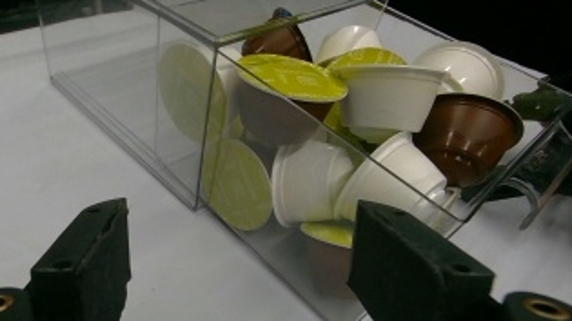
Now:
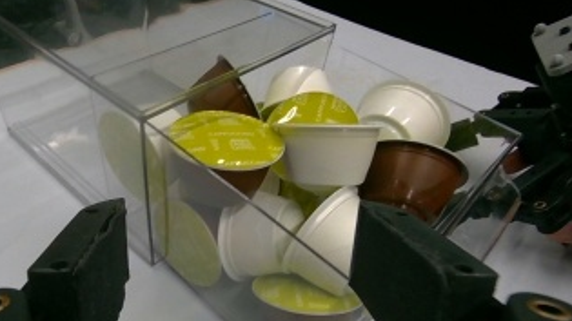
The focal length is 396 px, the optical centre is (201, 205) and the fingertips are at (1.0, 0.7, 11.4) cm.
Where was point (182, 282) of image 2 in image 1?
[224, 227]
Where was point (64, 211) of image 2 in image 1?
[105, 157]
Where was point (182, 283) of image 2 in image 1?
[224, 229]
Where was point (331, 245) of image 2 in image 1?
[388, 185]
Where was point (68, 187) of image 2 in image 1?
[110, 135]
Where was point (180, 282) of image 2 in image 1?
[222, 227]
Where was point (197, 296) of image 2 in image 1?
[239, 241]
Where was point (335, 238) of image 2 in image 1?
[391, 179]
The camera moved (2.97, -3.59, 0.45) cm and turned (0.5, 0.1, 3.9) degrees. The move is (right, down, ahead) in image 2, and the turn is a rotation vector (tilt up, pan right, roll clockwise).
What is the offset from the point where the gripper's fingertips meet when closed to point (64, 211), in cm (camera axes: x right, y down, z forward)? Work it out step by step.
Match in image 1: (105, 157)
Lens distortion: small
With the camera's turn undone = (105, 157) rotated by (-0.5, -0.1, -3.9) degrees = (101, 167)
Parallax in y = 167 - 211 = -44 px
Pixels from centre = 167 - 205 = -38 px
Depth = (focal length * move down - pixels from centre * move ahead) / parallax = (396 * (-3.59) - (-38) * 0.45) / (-44) = (-1421.64 - (-17.1)) / (-44) = -1404.54 / (-44) = 31.9 cm
Right of the camera = (x - centre x) * depth / focal length = (64 - 201) * 31.9 / 396 = -11.0 cm
Down from the camera = (y - centre y) * depth / focal length = (211 - 205) * 31.9 / 396 = 0.5 cm
From the fingertips = (right, down, depth) - fingertips = (-11.0, 0.5, 31.9) - (1.0, 0.7, 11.4) = (-12.0, -0.2, 20.5) cm
Between the fingers? no
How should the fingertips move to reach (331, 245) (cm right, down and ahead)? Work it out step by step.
Match in image 1: (388, 185)
Lens distortion: small
With the camera's turn undone = (388, 185) rotated by (-0.5, -0.1, -3.9) degrees = (385, 176)
Parallax in y = 176 - 245 = -69 px
Pixels from centre = 176 - 205 = -29 px
Depth = (focal length * move down - pixels from centre * move ahead) / parallax = (396 * (-3.59) - (-29) * 0.45) / (-69) = (-1421.64 - (-13.05)) / (-69) = -1408.59 / (-69) = 20.4 cm
Right of the camera = (x - centre x) * depth / focal length = (331 - 201) * 20.4 / 396 = 6.7 cm
Down from the camera = (y - centre y) * depth / focal length = (245 - 205) * 20.4 / 396 = 2.1 cm
From the fingertips = (right, down, depth) - fingertips = (6.7, 2.1, 20.4) - (1.0, 0.7, 11.4) = (5.7, 1.4, 9.0) cm
Between the fingers? no
